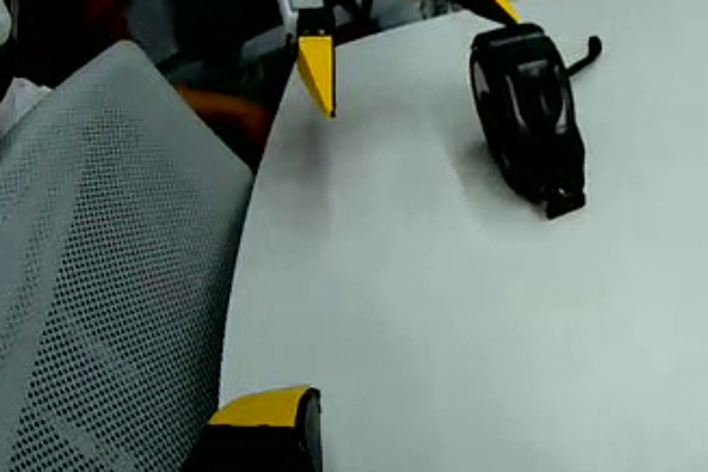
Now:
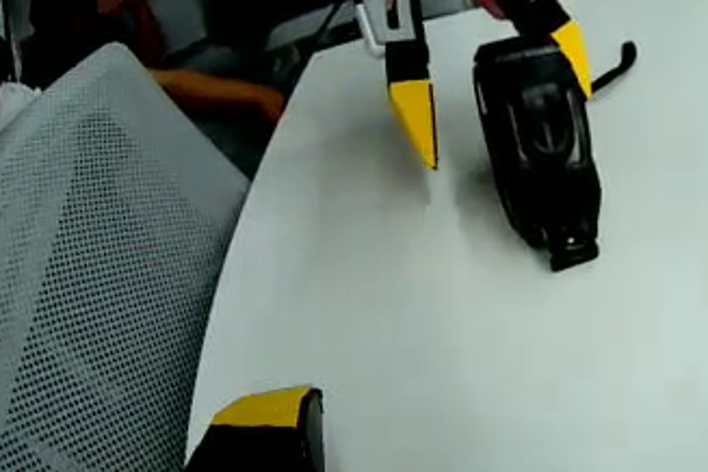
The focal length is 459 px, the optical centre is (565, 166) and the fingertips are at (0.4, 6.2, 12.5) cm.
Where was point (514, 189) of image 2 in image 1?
[511, 150]
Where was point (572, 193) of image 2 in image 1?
[560, 154]
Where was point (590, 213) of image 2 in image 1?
[576, 170]
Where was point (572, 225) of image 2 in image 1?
[562, 180]
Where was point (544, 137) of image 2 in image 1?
[540, 103]
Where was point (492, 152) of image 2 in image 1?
[485, 126]
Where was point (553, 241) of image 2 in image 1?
[547, 192]
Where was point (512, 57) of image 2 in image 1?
[506, 41]
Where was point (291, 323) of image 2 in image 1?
[309, 294]
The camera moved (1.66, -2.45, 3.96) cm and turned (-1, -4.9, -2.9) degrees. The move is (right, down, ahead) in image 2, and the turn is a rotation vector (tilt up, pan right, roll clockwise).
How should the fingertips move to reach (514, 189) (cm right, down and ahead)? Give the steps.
Match in image 1: (511, 150)
Lens distortion: small
With the camera's turn undone = (511, 150) rotated by (1, 4.9, 2.9) degrees = (552, 140)
Disparity in y = 140 − 189 = -49 px
Pixels from centre = 140 − 166 = -26 px
Depth = (focal length × move down − pixels from centre × move ahead) / disparity = (459 × (-2.45) − (-26) × 3.96) / (-49) = (-1124.55 − (-102.96)) / (-49) = -1021.59 / (-49) = 20.8 cm
Right of the camera = (x − centre x) × depth / focal length = (514 − 565) × 20.8 / 459 = -2.3 cm
Down from the camera = (y − centre y) × depth / focal length = (189 − 166) × 20.8 / 459 = 1.0 cm
Offset = (right, down, depth) − fingertips = (-2.3, 1.0, 20.8) − (0.4, 6.2, 12.5) = (-2.7, -5.2, 8.3) cm
Between the fingers? no
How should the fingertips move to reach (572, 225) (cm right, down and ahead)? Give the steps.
Match in image 1: (562, 180)
Lens distortion: small
With the camera's turn undone = (562, 180) rotated by (1, 4.9, 2.9) degrees = (601, 173)
Disparity in y = 173 − 225 = -52 px
Pixels from centre = 173 − 166 = 7 px
Depth = (focal length × move down − pixels from centre × move ahead) / disparity = (459 × (-2.45) − 7 × 3.96) / (-52) = (-1124.55 − 27.72) / (-52) = -1152.27 / (-52) = 22.2 cm
Right of the camera = (x − centre x) × depth / focal length = (572 − 565) × 22.2 / 459 = 0.3 cm
Down from the camera = (y − centre y) × depth / focal length = (225 − 166) × 22.2 / 459 = 2.9 cm
Offset = (right, down, depth) − fingertips = (0.3, 2.9, 22.2) − (0.4, 6.2, 12.5) = (-0.1, -3.3, 9.7) cm
Between the fingers? no
